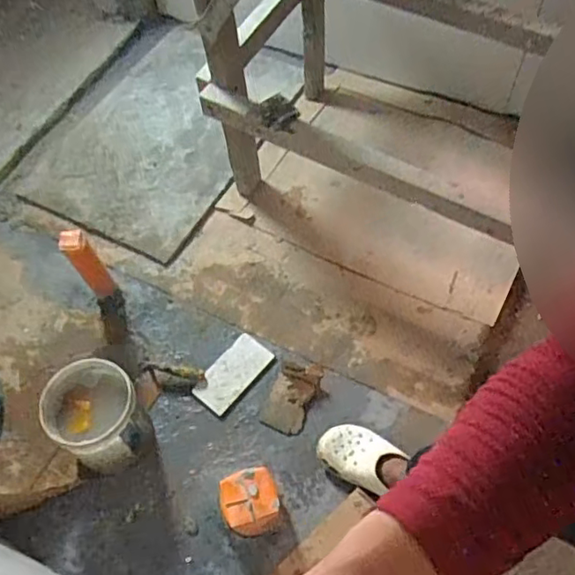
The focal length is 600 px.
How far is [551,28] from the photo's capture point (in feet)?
4.739

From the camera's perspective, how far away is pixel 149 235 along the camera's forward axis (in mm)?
1603

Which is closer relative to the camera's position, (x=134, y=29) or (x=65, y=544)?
(x=65, y=544)

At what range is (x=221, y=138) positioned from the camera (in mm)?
1820

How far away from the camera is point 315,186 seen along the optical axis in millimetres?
1662

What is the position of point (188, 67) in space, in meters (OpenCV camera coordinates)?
(-0.343, -0.762, 2.061)

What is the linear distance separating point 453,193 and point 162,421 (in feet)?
2.632

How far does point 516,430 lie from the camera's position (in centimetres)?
34.4

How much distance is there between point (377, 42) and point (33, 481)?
1.551 meters

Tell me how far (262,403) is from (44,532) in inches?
20.34

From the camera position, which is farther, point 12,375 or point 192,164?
point 192,164

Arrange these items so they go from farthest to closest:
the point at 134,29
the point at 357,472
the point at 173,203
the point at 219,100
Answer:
the point at 134,29
the point at 173,203
the point at 219,100
the point at 357,472

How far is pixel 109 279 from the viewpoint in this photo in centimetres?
153.4

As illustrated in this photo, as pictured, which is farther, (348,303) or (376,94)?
(376,94)

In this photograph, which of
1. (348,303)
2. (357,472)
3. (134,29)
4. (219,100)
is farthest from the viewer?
(134,29)

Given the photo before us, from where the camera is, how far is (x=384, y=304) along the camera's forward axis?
4.824ft

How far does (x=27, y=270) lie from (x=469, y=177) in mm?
1157

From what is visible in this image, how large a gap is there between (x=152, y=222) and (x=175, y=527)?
78.4 cm

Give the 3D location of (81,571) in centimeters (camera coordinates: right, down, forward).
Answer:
(-41.2, 56.9, 119.1)

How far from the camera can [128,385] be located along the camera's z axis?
123.9 centimetres

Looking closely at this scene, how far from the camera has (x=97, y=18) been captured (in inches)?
79.14

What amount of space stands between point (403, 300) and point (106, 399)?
734mm

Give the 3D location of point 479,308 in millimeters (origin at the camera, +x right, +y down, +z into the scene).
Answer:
(463, 50, 1435)
